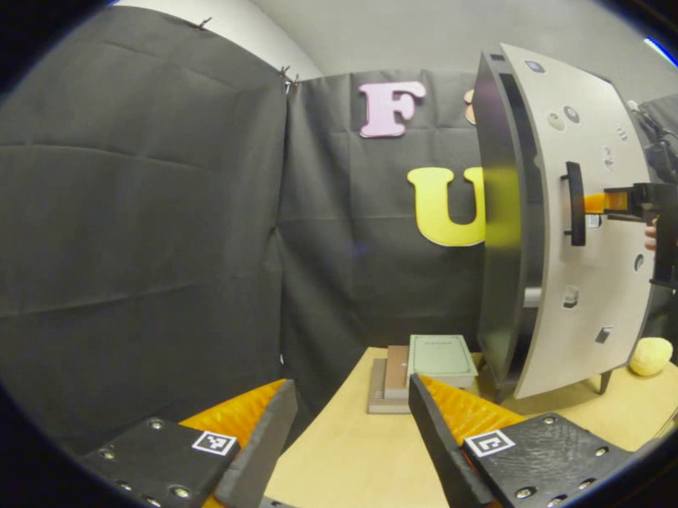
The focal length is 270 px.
The depth of the surface at column 135, row 231 is 509 mm.
The depth of the surface at column 420, row 191 is 904 mm.
The depth of the surface at column 340, row 93 is 1006 mm.
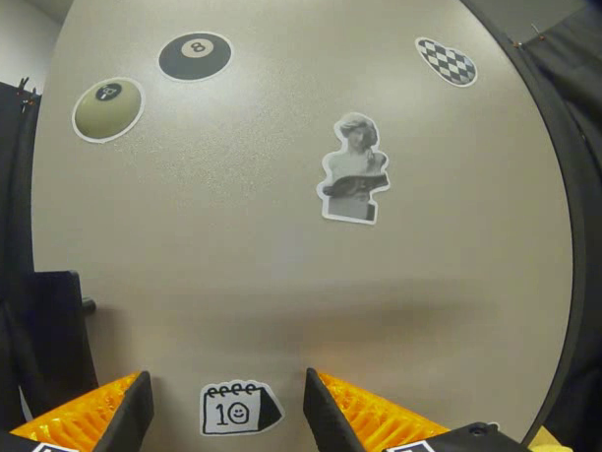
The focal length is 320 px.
The depth of the surface at column 428, row 203 is 185 mm.
The depth of the surface at column 190, row 173 is 167 mm.
The depth of the surface at column 124, row 409 is 88 mm.
